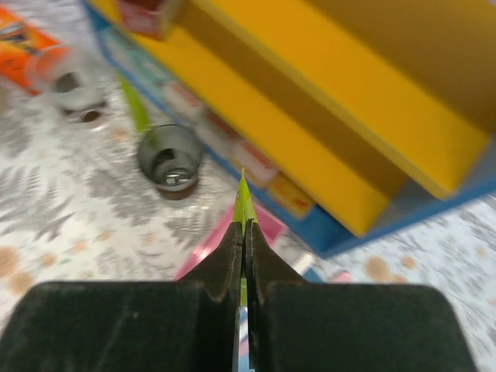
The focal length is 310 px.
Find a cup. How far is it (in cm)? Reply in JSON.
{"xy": [169, 149], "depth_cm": 41.1}
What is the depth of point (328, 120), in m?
0.371
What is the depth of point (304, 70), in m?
0.224
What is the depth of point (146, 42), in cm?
38.1
